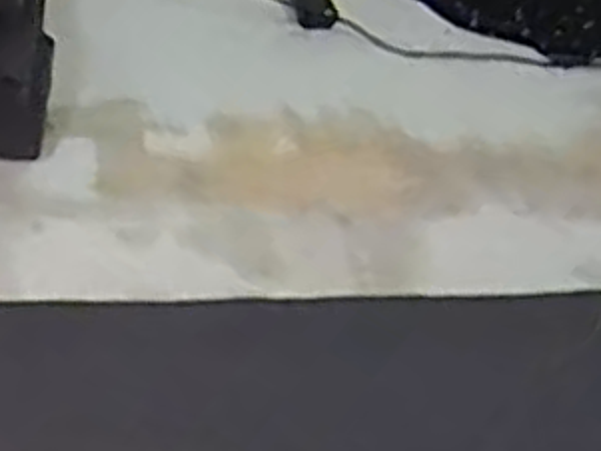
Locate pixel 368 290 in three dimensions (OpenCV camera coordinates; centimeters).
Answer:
(6.1, 5.8, 107.0)

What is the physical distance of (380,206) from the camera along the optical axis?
3.867 feet

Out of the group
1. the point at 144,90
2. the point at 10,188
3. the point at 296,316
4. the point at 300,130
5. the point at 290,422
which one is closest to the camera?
the point at 290,422

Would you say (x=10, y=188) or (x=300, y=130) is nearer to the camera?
(x=10, y=188)

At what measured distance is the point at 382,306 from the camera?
41.19 inches

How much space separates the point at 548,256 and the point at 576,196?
0.083 m

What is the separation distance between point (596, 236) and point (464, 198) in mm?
136

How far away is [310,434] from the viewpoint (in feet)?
3.013

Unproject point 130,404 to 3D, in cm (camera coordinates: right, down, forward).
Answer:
(-12.9, 13.7, 89.3)

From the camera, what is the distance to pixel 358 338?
1004mm

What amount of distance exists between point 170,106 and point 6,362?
76.9cm

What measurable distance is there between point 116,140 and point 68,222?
134 millimetres

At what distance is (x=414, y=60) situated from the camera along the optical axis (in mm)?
1424

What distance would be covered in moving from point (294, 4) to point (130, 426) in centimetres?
69.6

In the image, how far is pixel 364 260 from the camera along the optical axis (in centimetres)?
110.5

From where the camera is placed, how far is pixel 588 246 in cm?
119.5

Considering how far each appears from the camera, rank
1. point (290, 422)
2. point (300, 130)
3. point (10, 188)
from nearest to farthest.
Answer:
point (290, 422) < point (10, 188) < point (300, 130)

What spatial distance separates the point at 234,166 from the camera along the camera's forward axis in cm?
120.7

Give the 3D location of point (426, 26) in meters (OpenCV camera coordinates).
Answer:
(0.148, -0.235, 1.431)

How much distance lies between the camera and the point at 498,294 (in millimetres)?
1075

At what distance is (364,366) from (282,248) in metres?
0.172

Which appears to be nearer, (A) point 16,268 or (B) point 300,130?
(A) point 16,268
